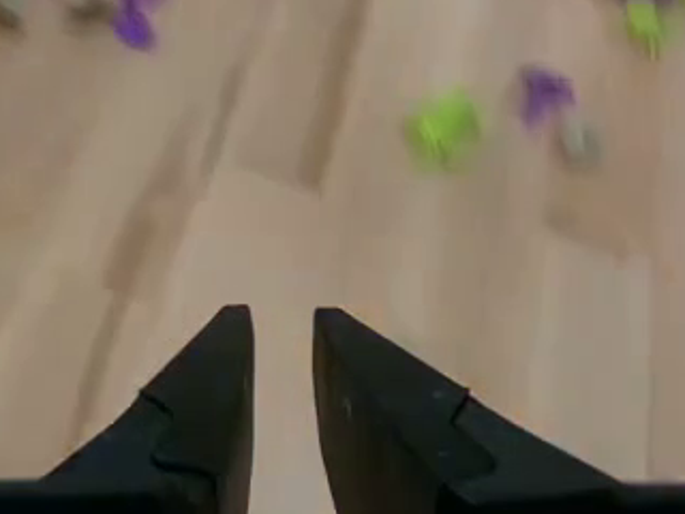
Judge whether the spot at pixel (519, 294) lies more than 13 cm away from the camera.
Yes.

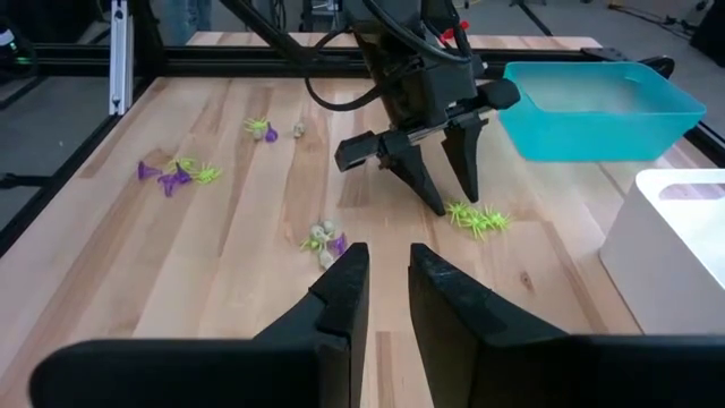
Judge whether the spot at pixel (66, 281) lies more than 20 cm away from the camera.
Yes.

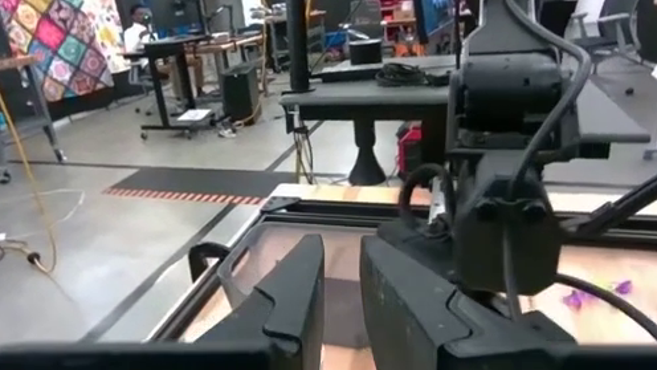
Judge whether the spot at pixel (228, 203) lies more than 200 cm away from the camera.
Yes.

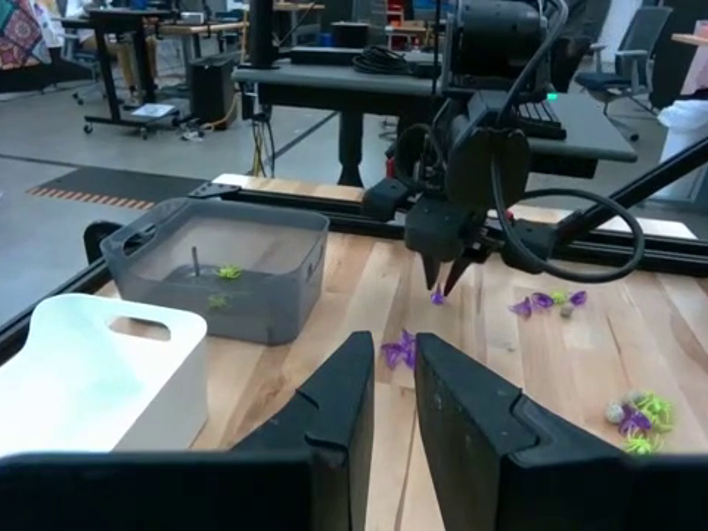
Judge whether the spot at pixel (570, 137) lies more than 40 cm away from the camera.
Yes.

